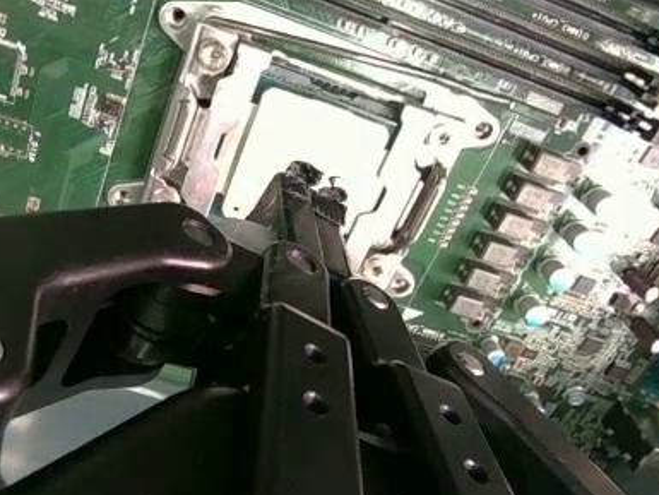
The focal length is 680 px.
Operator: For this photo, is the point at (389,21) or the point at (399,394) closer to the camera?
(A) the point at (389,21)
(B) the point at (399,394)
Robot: B
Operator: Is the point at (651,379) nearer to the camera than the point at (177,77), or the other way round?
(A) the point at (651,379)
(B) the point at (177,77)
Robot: B
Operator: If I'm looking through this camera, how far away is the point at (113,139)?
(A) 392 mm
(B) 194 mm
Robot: B
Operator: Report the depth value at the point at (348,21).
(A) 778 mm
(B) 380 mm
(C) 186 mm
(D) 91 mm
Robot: C
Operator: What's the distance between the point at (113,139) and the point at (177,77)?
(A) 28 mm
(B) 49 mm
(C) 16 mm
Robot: A
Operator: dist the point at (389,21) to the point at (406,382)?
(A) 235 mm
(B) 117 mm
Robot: B
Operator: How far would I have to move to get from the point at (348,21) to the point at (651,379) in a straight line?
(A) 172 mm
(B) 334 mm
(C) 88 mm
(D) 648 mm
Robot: A
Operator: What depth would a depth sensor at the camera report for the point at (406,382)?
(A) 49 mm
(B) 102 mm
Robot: B
